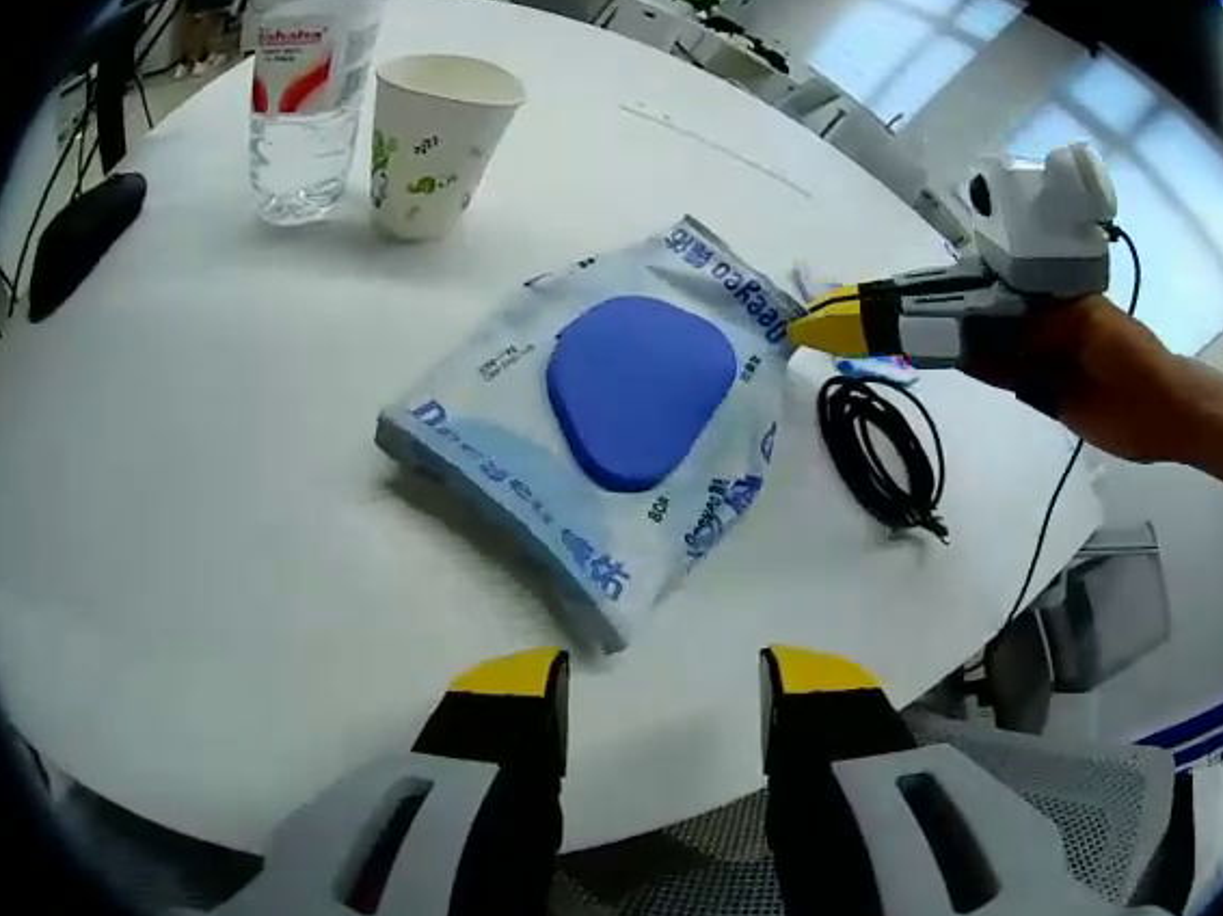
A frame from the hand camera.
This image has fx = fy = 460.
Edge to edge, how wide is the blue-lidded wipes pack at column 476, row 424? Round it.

I'd put it at 13 centimetres.

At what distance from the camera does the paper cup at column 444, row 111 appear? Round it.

It's roughly 12 centimetres from the lens.

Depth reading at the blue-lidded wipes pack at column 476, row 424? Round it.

14 centimetres, roughly.

